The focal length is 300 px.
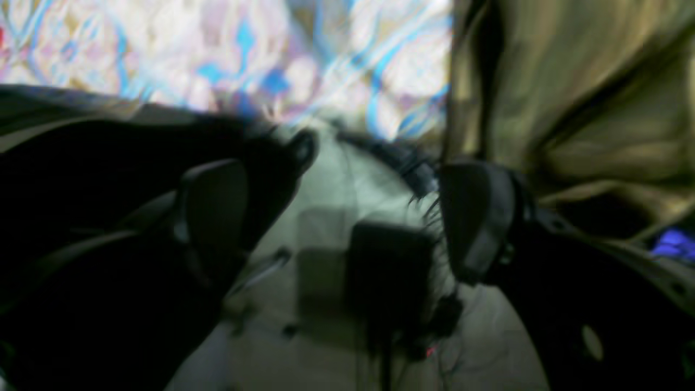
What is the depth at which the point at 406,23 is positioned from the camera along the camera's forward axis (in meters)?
0.165

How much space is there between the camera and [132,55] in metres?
0.190

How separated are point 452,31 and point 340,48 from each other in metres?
0.064

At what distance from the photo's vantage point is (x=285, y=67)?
0.181m

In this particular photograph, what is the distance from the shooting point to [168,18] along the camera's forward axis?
0.587ft

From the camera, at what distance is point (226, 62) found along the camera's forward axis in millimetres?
184

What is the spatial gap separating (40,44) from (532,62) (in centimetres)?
31.3

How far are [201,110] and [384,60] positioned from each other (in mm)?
125

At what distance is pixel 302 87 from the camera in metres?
0.184

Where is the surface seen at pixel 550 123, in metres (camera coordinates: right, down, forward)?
(0.116, -0.044, 0.173)

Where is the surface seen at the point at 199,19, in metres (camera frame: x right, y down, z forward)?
(-0.093, -0.108, 0.177)

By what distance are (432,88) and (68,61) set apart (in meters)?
0.243

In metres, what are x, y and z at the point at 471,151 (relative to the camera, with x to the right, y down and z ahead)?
(0.072, -0.028, 0.179)

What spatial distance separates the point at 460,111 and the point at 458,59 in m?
0.028

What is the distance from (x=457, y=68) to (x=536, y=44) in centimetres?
4.2

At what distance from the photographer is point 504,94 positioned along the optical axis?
0.556ft

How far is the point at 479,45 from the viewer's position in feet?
0.530

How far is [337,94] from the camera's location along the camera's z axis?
183 millimetres
